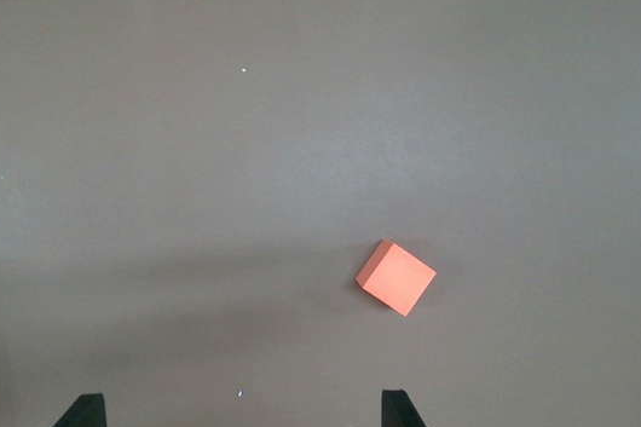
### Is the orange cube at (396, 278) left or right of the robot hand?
right

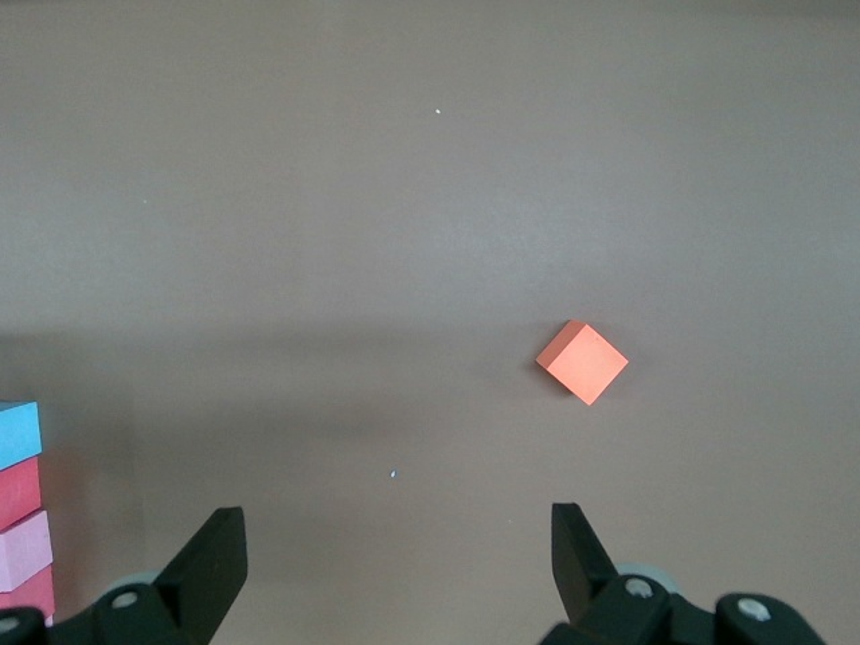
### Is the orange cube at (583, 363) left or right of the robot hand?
right

